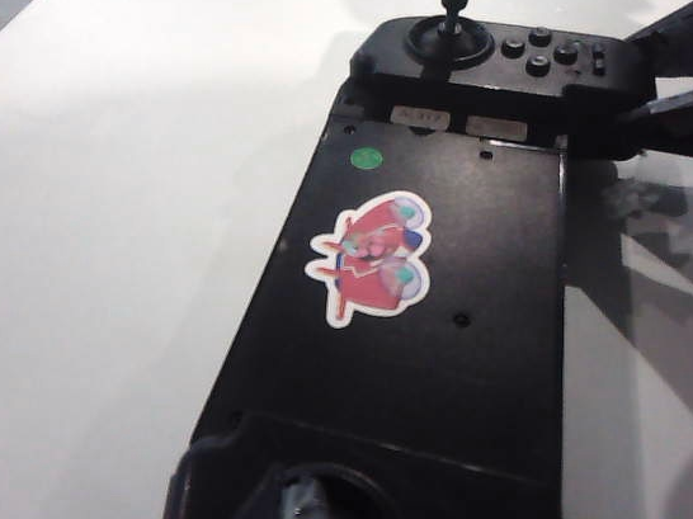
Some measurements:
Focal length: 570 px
Depth-wise, which is further back, the spot at pixel (664, 340) or the spot at pixel (578, 170)? Reply in plain English.
Answer:
Between the spot at pixel (664, 340) and the spot at pixel (578, 170), the greater distance from the camera belongs to the spot at pixel (578, 170).
Can you tell me whether the spot at pixel (232, 505) or the spot at pixel (123, 456) is closer to the camera? Reply in plain English.
Answer:
For the spot at pixel (232, 505) versus the spot at pixel (123, 456), closer to the camera is the spot at pixel (232, 505).
How far from the camera would you say the spot at pixel (307, 344) is? (in inches) Round it. Reply in plain English.
Answer:
The spot at pixel (307, 344) appears at a camera distance of 6 inches.
Guess how far the spot at pixel (550, 308) is from the lens. (in inches) Round it. Reply in plain English.
Answer:
The distance from the camera to the spot at pixel (550, 308) is 6 inches.
What's the 3D distance the spot at pixel (664, 340) to the spot at pixel (232, 505)? (in inches) Round it. Reply in plain English.
Answer:
distance from the spot at pixel (664, 340) to the spot at pixel (232, 505) is roughly 6 inches
How far from the spot at pixel (307, 344) is the spot at pixel (578, 170)? (in inches) Round it. Reply in plain English.
Answer:
In the real scene, the spot at pixel (578, 170) and the spot at pixel (307, 344) are separated by 6 inches, point to point.
What's the distance between the spot at pixel (550, 308) and the spot at pixel (272, 410)? (in inches) Round it. Reply in plain English.
Answer:
The real-world distance between the spot at pixel (550, 308) and the spot at pixel (272, 410) is approximately 3 inches.
